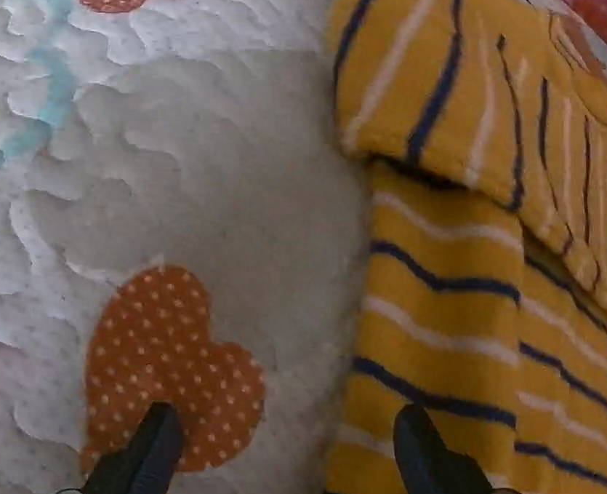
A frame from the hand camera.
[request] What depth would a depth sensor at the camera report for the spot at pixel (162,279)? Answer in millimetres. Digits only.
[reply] 123
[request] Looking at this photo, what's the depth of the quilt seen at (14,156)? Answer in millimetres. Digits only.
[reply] 115
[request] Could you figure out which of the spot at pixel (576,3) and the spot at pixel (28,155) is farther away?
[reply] spot at pixel (576,3)
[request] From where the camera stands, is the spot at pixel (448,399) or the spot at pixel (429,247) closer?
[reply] spot at pixel (448,399)
